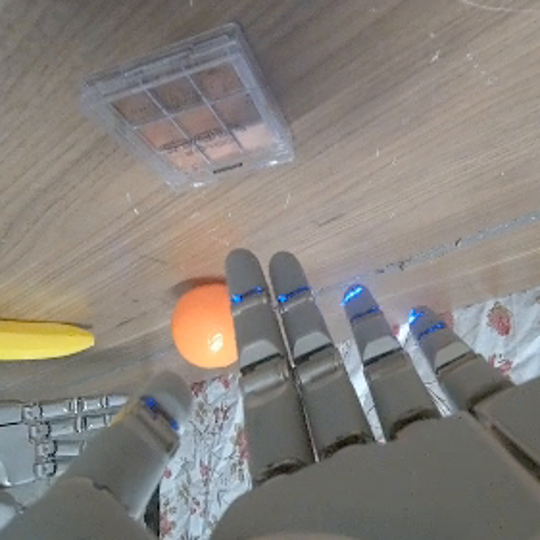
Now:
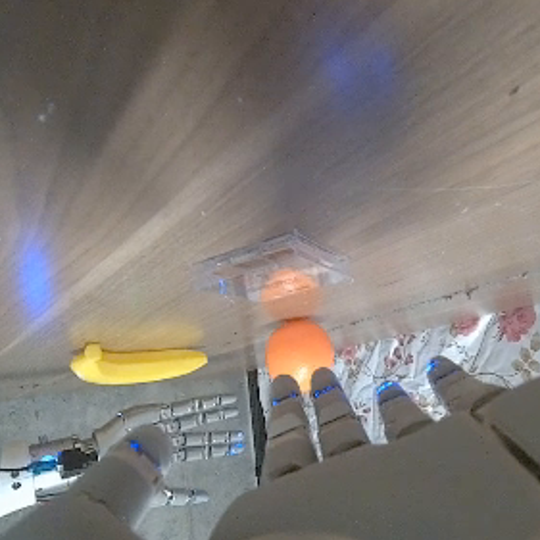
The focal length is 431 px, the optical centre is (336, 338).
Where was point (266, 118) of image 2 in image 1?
out of view
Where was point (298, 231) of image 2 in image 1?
[238, 29]
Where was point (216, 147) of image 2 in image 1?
out of view
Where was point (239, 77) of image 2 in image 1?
out of view
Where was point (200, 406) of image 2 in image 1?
[80, 407]
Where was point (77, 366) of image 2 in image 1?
out of view
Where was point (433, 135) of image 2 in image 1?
out of view
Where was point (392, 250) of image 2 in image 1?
[344, 134]
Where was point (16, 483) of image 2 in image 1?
out of view
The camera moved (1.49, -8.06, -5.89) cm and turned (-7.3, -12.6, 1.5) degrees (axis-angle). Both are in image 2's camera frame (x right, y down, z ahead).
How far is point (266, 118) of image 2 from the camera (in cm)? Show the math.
Same point in image 1: out of view, so can't triangulate
Depth by eye ≈ 12.5 cm
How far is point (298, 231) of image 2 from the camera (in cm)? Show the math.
Same point in image 1: (238, 29)
Lens distortion: small, but non-square pixels can throw off triangulation
Depth by eye ≈ 21.5 cm
